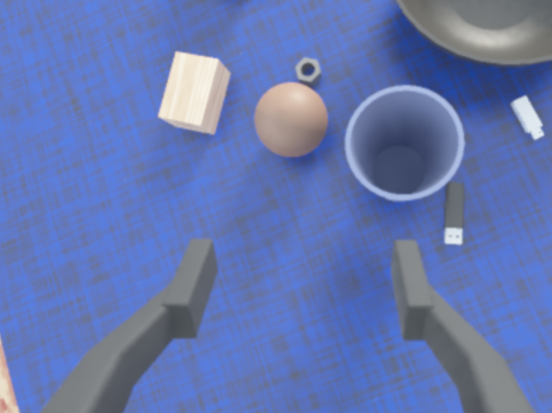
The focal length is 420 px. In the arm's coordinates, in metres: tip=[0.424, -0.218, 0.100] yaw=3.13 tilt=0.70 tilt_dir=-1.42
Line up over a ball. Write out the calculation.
Ball: at (290, 119)
Going straight down, the gripper lands at: (344, 251)
Gap right in the picture ≈ -0.033 m
Gap up in the picture ≈ 0.094 m
Picture right, in the arm's axes = (cos(yaw), sin(yaw)) = (cos(3.13), sin(3.13)) = (-1.000, 0.012)
Picture up, in the arm's axes = (-sin(yaw), cos(yaw)) = (-0.012, -1.000)
Move = gap right × picture right + gap up × picture up = -0.033 × (-1.000, 0.012) + 0.094 × (-0.012, -1.000) = (0.032, -0.094) m
Target = tip + move = (0.424, -0.218) + (0.032, -0.094) = (0.456, -0.312) m
Length of the move = √(0.032² + (-0.094)²) = 0.099 m
Lined up already (within 0.02 m)? 0.099 ≥ 0.02, so no
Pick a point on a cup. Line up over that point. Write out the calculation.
Cup: at (404, 143)
Going straight down, the gripper lands at: (344, 251)
Gap right in the picture ≈ 0.048 m
Gap up in the picture ≈ 0.086 m
Picture right, in the arm's axes = (cos(yaw), sin(yaw)) = (cos(3.13), sin(3.13)) = (-1.000, 0.012)
Picture up, in the arm's axes = (-sin(yaw), cos(yaw)) = (-0.012, -1.000)
Move = gap right × picture right + gap up × picture up = 0.048 × (-1.000, 0.012) + 0.086 × (-0.012, -1.000) = (-0.049, -0.085) m
Target = tip + move = (0.424, -0.218) + (-0.049, -0.085) = (0.375, -0.303) m
Length of the move = √((-0.049)² + (-0.085)²) = 0.098 m
Lined up already (within 0.02 m)? 0.098 ≥ 0.02, so no
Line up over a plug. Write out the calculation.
Plug: at (527, 116)
Going straight down, the gripper lands at: (344, 251)
Gap right in the picture ≈ 0.142 m
Gap up in the picture ≈ 0.106 m
Picture right, in the arm's axes = (cos(yaw), sin(yaw)) = (cos(3.13), sin(3.13)) = (-1.000, 0.012)
Picture up, in the arm's axes = (-sin(yaw), cos(yaw)) = (-0.012, -1.000)
Move = gap right × picture right + gap up × picture up = 0.142 × (-1.000, 0.012) + 0.106 × (-0.012, -1.000) = (-0.143, -0.104) m
Target = tip + move = (0.424, -0.218) + (-0.143, -0.104) = (0.281, -0.322) m
Length of the move = √((-0.143)² + (-0.104)²) = 0.177 m
Lined up already (within 0.02 m)? 0.177 ≥ 0.02, so no
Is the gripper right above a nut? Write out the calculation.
Nut: at (304, 66)
Going straight down, the gripper lands at: (344, 251)
Gap right in the picture ≈ -0.034 m
Gap up in the picture ≈ 0.156 m
Picture right, in the arm's axes = (cos(yaw), sin(yaw)) = (cos(3.13), sin(3.13)) = (-1.000, 0.012)
Picture up, in the arm's axes = (-sin(yaw), cos(yaw)) = (-0.012, -1.000)
Move = gap right × picture right + gap up × picture up = -0.034 × (-1.000, 0.012) + 0.156 × (-0.012, -1.000) = (0.032, -0.156) m
Target = tip + move = (0.424, -0.218) + (0.032, -0.156) = (0.456, -0.374) m
Length of the move = √(0.032² + (-0.156)²) = 0.159 m
Lined up (within 0.02 m)? 0.159 ≥ 0.02, so no
